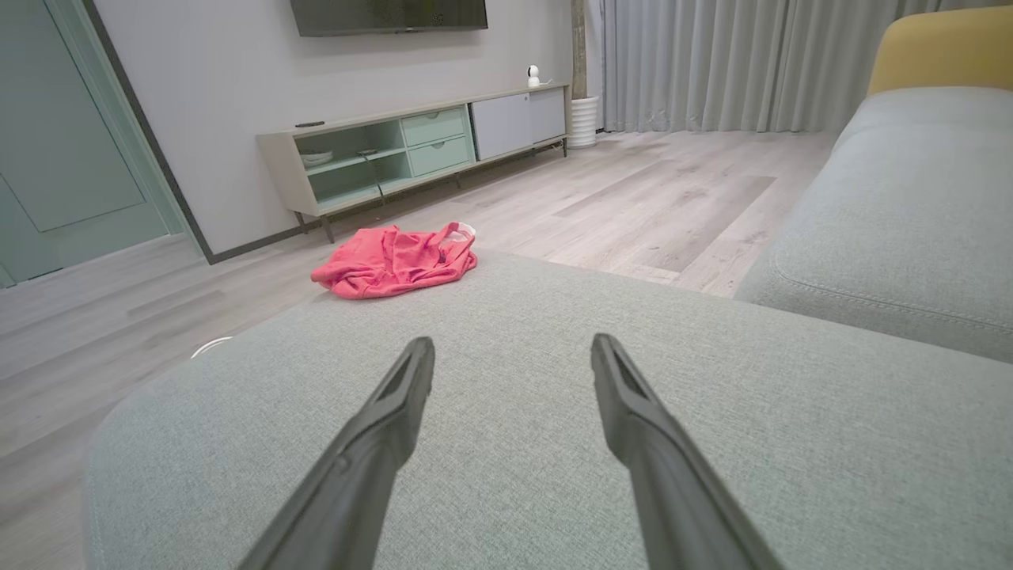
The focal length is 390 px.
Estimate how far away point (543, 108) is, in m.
2.585
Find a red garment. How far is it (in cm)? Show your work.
Position in the image: (395, 261)
Opposite edges: (316, 268), (474, 253)
Span in pixels = sqrt((474 - 316)^2 + (268 - 253)^2) = 159 px
True span: about 20.2 cm
Depth = focal length * true span / span in pixels = 390 * 20.2 / 159 = 49.5 cm
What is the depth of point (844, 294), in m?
0.413
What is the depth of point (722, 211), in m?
1.553
